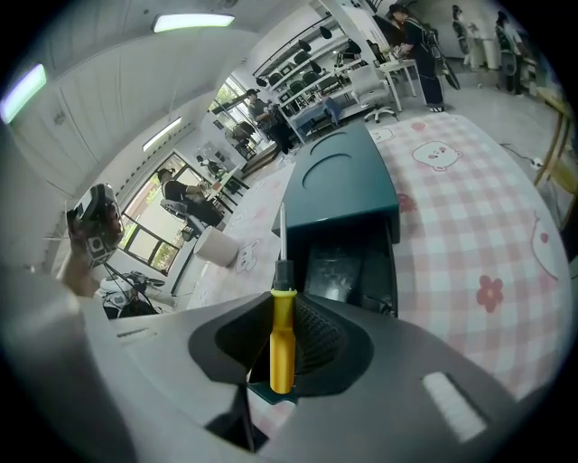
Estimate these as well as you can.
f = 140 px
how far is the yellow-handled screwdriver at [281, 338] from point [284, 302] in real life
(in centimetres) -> ~3 centimetres
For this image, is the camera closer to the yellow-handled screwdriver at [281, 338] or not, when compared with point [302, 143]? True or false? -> true
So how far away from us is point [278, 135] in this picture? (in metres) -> That's 2.72 metres.
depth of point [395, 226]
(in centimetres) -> 11 centimetres.
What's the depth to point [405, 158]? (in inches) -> Its depth is about 7 inches.
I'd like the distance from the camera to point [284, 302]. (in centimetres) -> About 10 centimetres from the camera.
